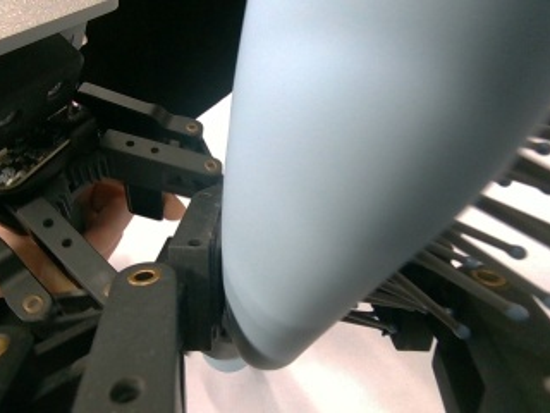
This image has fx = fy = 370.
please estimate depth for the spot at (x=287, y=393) 198 mm.
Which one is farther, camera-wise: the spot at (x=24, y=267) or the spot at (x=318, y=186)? The spot at (x=24, y=267).
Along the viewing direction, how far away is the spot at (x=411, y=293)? 71 mm.
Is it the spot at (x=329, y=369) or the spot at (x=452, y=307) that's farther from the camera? The spot at (x=329, y=369).
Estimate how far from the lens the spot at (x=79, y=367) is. 62 mm.
